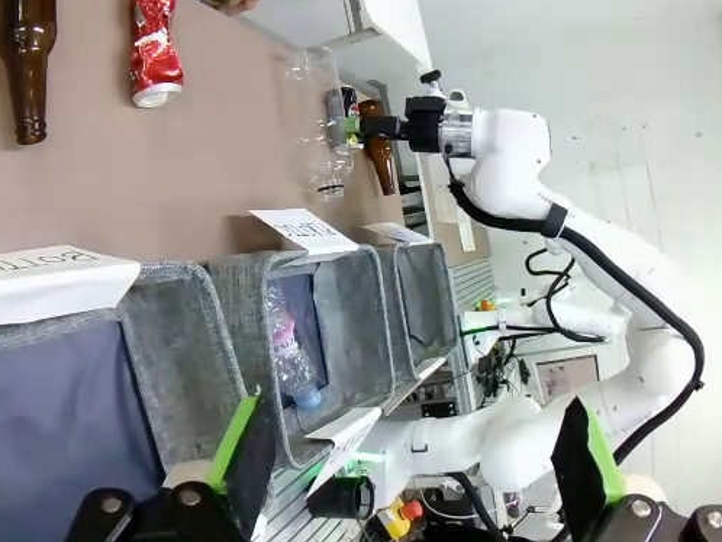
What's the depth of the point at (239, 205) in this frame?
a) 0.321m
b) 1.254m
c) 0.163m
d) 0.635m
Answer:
d
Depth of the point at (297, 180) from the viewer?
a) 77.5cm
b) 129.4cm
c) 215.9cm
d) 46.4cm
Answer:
a
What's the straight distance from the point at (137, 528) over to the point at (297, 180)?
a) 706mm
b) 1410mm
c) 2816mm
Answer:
a
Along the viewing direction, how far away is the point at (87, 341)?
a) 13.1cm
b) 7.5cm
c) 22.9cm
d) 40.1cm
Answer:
d
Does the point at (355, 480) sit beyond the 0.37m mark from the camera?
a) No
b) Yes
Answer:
b
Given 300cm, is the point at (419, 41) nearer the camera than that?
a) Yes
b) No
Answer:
a
